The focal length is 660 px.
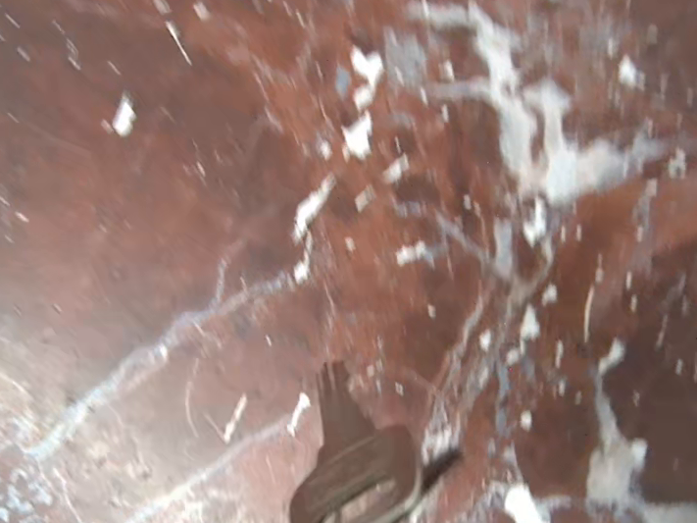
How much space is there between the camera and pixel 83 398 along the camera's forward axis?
22.6 centimetres

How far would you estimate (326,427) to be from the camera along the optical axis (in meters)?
0.225

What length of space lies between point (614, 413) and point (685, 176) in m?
0.078

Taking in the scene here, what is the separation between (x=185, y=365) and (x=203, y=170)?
2.49 inches

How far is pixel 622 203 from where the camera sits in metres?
0.227

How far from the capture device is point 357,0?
0.231 meters

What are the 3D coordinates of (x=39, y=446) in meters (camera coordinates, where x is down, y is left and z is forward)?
(0.059, 0.107, 0.226)

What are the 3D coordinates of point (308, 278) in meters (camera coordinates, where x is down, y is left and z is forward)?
(0.005, 0.014, 0.227)

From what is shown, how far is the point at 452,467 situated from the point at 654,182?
11.2cm

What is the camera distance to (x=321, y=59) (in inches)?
9.07

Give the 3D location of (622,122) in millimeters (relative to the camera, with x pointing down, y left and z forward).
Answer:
(-45, -93, 228)

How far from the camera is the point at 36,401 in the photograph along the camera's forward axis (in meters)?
0.226

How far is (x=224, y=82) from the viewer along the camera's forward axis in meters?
0.230

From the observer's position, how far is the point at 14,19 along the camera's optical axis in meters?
0.232

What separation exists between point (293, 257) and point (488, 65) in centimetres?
9.2

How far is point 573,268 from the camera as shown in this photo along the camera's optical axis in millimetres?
226

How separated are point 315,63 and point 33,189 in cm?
10.8

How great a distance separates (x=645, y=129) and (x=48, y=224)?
8.21 inches
